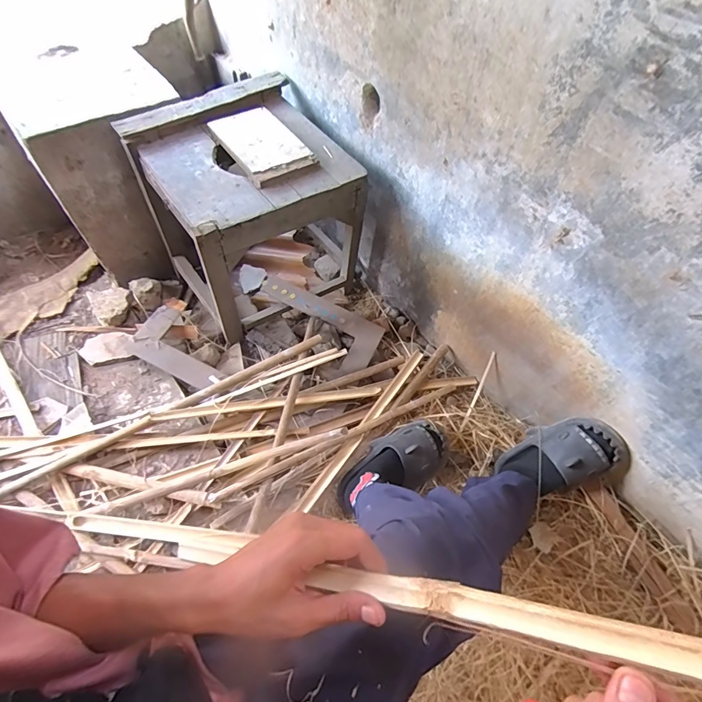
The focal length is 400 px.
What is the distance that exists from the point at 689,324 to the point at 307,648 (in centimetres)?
67.8

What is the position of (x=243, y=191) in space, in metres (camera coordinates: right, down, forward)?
(-0.234, -0.346, 0.875)

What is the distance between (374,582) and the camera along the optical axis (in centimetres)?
30.8

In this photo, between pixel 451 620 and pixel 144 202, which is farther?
pixel 144 202

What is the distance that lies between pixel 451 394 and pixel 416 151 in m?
0.597

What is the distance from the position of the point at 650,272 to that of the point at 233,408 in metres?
0.856

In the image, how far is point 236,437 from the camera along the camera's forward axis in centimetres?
95.0

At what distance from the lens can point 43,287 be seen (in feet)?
3.907

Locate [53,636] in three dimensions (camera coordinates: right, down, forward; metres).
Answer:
(-0.229, 0.220, 0.311)

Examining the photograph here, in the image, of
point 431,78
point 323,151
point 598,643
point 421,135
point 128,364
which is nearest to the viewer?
point 598,643

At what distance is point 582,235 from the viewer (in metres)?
0.664

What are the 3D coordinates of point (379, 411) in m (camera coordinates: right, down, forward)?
(0.072, 0.151, 1.008)

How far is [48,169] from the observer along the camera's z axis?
914 millimetres

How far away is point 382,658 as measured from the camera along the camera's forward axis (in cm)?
39.3

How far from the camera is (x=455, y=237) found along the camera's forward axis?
2.927ft

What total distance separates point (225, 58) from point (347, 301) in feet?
2.781

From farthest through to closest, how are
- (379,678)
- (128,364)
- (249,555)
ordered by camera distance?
1. (128,364)
2. (379,678)
3. (249,555)

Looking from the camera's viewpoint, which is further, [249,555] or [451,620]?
[249,555]

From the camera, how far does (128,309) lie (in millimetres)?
1117

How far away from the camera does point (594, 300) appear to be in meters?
0.708

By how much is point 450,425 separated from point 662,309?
1.711 feet

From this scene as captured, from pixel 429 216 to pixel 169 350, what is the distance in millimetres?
745

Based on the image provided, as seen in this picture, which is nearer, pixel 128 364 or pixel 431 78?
pixel 431 78
